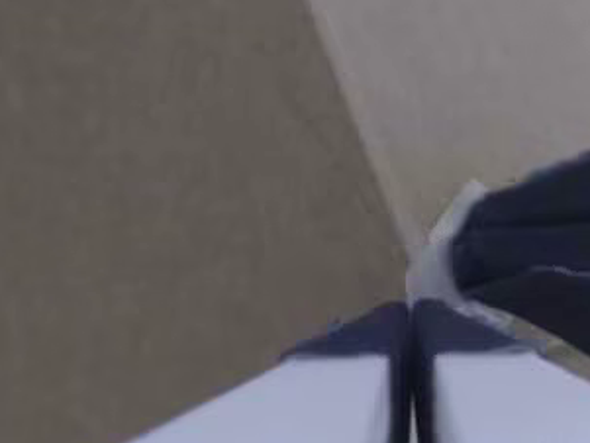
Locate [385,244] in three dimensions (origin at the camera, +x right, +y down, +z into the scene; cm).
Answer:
(1.3, 0.3, 17.9)

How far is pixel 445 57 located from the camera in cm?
20.4

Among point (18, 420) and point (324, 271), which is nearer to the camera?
point (324, 271)

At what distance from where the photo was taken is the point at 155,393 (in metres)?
0.212

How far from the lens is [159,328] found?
210 mm

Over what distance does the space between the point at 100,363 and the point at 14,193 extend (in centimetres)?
3.5

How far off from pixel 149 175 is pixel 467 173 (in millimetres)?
52

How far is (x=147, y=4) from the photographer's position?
20.5 centimetres

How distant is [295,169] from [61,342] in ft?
0.205

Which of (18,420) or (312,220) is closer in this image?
(312,220)

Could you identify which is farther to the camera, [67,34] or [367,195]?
[67,34]

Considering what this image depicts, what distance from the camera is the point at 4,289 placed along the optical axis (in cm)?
23.4

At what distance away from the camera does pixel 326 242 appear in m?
0.186

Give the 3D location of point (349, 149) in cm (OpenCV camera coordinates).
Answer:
(0.8, -1.0, 18.3)

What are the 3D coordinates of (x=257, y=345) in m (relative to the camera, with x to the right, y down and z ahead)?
(-0.006, 0.019, 0.196)

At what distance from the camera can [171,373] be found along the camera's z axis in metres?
0.209

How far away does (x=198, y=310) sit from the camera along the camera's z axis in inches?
8.03

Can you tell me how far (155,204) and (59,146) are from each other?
24mm

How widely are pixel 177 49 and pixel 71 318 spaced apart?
2.10 inches

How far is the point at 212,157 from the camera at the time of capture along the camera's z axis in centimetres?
19.9

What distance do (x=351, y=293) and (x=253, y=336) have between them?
0.070 feet
